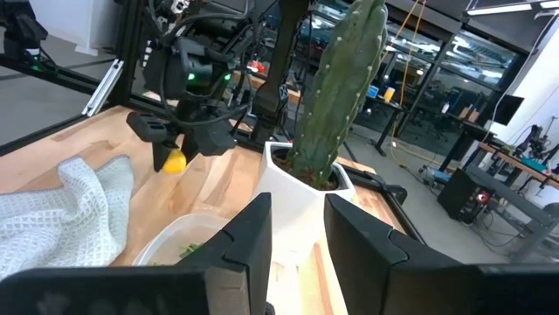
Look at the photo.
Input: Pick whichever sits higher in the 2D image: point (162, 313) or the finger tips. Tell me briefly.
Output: In the 2D image, the finger tips appear higher than point (162, 313).
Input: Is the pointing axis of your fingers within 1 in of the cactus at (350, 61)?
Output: nope
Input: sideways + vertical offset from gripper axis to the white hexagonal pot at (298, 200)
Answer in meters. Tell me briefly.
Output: You'd move 0.015 m to the right and 0.125 m down.
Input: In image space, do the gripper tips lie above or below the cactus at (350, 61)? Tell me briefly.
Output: In the photo, the gripper tips are below the cactus at (350, 61).
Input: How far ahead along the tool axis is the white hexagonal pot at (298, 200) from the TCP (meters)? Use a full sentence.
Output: For the fingertips to be even with the white hexagonal pot at (298, 200), the arm must advance 0.226 m.
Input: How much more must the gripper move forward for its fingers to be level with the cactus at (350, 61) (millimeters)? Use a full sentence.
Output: The cactus at (350, 61) lies ahead of the gripper tips, along the gripper axis, by 251 mm.
